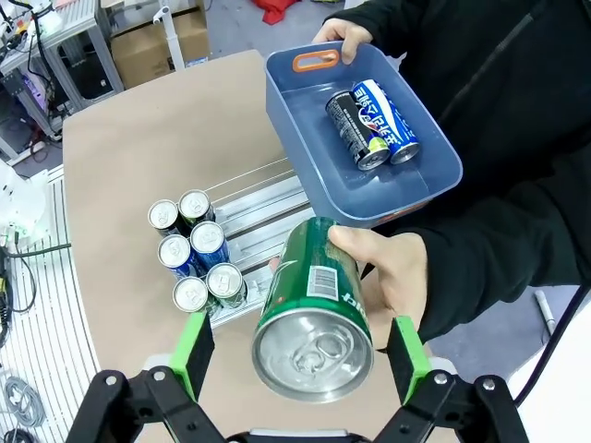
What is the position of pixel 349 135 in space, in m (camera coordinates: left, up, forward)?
(-0.077, 0.133, 0.444)

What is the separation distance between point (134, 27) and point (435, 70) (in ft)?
6.362

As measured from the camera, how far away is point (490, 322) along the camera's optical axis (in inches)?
60.19

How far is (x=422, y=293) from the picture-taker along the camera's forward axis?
251 mm

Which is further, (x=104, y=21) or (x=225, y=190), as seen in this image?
(x=104, y=21)

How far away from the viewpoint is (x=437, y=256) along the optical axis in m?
0.257

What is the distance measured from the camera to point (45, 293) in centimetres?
69.4

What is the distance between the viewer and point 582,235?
0.285 meters

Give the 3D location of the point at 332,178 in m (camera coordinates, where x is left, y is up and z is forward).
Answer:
(-0.055, 0.074, 0.462)

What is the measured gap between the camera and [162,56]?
5.503 ft

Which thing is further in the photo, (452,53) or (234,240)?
(234,240)

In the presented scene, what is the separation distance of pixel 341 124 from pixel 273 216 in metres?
0.261

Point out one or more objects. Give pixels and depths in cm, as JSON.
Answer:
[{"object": "green can", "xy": [314, 309], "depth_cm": 15.5}, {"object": "black can", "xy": [355, 129], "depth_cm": 43.4}, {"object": "blue can", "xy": [384, 120], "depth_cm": 43.9}]

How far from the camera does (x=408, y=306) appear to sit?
24.4cm

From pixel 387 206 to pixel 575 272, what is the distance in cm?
27.8

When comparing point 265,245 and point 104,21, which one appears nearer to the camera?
point 265,245

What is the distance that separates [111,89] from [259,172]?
157.9 centimetres

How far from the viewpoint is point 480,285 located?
275mm
